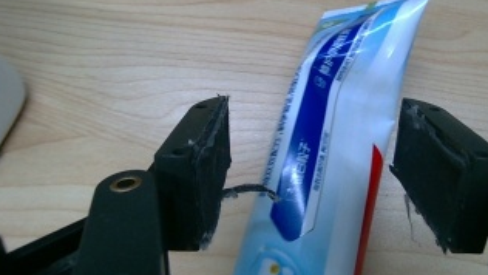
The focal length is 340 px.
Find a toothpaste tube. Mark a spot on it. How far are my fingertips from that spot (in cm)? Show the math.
Where the fingertips would meet: at (311, 130), depth ≈ 11.2 cm
Toothpaste tube: at (303, 251), depth ≈ 10.1 cm
Forward = object depth - fingertip depth = 10.1 - 11.2 = -1.1 cm
Right of the fingertips ≈ -0.3 cm
Down from the fingertips ≈ 3.6 cm
Straight-line distance = √(forward² + right² + down²) = √((-1.1)² + (-0.3)² + 3.6²) = 3.8 cm
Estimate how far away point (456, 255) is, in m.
0.130
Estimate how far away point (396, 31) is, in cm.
13.8
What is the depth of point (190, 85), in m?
0.165
